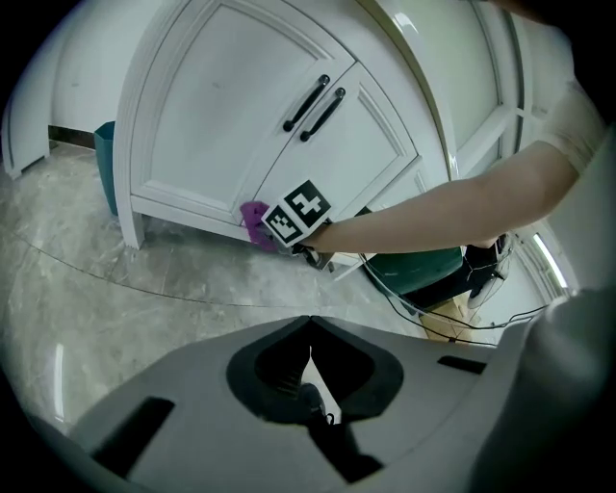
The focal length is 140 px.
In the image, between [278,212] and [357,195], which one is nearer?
[278,212]

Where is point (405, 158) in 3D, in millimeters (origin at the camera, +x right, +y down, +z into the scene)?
(261, -236, 314)

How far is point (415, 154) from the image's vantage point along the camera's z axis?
1.012 ft

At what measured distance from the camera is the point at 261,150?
242 mm

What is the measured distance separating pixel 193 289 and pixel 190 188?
298 mm

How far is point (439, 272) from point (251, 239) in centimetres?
112.0

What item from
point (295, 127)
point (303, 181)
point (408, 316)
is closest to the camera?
point (303, 181)

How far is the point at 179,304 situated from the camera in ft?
1.03

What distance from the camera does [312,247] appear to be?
259 mm

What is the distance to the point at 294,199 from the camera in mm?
178

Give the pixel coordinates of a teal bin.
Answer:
(103, 163)

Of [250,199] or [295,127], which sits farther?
[250,199]

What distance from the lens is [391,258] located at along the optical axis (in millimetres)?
1016

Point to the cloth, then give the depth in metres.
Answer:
(253,220), 0.321 metres

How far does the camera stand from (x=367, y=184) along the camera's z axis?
366 millimetres

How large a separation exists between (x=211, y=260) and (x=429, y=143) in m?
0.78

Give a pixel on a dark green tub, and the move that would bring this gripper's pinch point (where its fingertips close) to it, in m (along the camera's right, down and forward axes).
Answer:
(420, 268), offset (0.777, 0.105, 0.765)

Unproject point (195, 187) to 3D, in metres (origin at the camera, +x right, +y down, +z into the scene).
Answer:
(-0.242, -0.125, 0.253)

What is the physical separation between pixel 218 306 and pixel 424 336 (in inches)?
77.69

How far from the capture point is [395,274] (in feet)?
3.33
